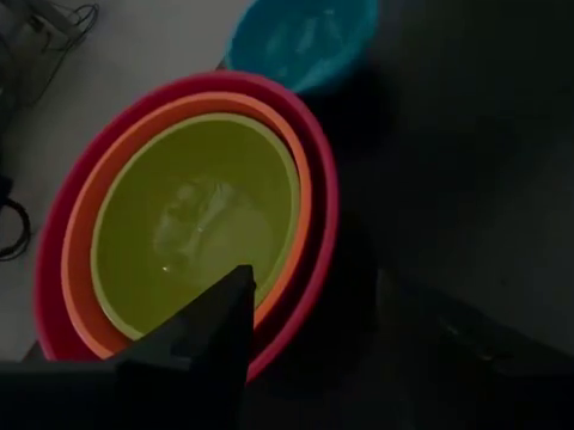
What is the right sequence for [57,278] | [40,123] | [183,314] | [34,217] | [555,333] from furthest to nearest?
[40,123] > [34,217] > [57,278] > [555,333] > [183,314]

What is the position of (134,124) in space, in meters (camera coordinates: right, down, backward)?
(-0.131, -0.078, -0.333)

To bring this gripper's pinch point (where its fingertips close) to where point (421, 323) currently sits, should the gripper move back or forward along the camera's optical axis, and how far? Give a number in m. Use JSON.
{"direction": "back", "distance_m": 0.031}

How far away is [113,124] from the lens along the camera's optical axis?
33.1 cm

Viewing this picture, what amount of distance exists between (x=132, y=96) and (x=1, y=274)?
0.956m

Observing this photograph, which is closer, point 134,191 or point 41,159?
point 134,191

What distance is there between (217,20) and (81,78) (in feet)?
2.663

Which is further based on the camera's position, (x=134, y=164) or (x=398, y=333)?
(x=134, y=164)

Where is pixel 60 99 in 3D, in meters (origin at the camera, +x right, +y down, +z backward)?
(-1.177, -0.599, -1.999)

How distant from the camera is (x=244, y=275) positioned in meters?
0.099

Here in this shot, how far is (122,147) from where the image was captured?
1.089 ft

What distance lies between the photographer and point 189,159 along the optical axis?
33.1 centimetres

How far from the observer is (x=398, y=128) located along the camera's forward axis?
14.00 inches

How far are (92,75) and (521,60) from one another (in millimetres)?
2109

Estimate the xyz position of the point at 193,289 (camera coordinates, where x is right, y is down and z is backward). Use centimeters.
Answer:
(-7.3, 5.8, -30.1)

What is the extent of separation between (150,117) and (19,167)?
198.7cm

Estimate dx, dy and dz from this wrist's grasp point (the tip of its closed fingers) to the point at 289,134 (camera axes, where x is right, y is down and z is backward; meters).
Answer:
(-0.008, -0.077, -0.166)

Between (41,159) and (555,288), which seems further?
(41,159)

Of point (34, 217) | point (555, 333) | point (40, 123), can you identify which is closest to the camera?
point (555, 333)

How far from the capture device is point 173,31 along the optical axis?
1.848m

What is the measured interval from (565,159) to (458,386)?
29.7 centimetres

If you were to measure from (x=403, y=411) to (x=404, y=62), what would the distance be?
0.311m

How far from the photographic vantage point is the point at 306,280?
0.238 meters

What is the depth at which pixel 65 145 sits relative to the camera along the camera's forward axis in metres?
1.827

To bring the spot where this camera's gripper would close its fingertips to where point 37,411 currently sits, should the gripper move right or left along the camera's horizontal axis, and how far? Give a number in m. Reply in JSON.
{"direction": "left", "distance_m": 0.033}

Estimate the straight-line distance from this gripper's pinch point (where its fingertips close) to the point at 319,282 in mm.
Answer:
116

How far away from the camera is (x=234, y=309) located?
80 millimetres
